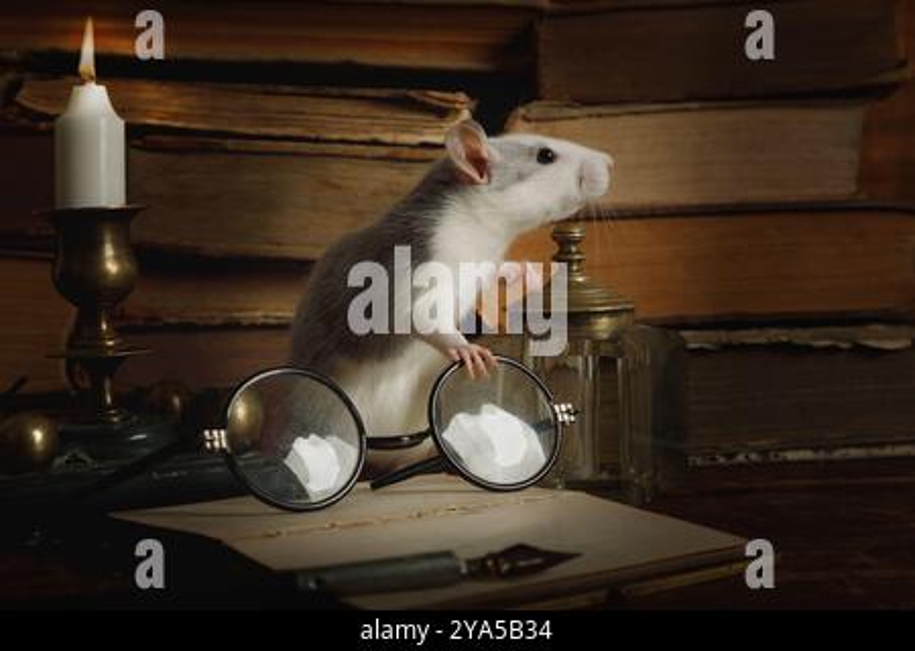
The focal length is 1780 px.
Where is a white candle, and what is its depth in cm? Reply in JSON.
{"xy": [90, 143], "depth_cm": 66.6}
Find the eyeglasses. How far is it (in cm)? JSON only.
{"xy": [334, 442], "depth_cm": 63.5}
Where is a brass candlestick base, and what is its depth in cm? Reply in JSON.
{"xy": [96, 300], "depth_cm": 66.1}
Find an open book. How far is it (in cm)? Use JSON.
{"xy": [458, 531], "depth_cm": 59.0}
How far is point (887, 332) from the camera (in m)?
0.79
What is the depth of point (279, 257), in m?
0.75
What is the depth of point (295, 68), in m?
0.76
